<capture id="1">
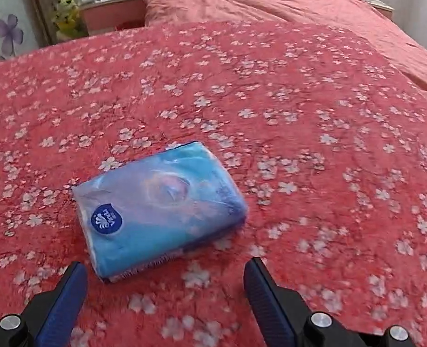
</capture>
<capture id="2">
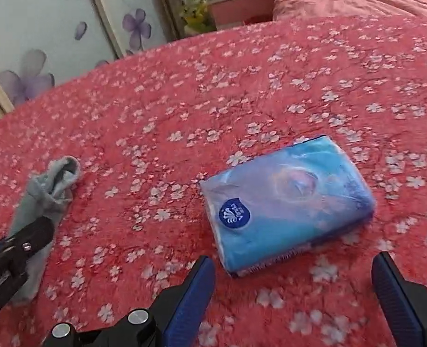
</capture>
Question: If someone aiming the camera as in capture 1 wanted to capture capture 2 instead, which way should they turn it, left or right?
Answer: left

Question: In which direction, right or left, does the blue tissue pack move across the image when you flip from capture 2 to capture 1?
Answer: left

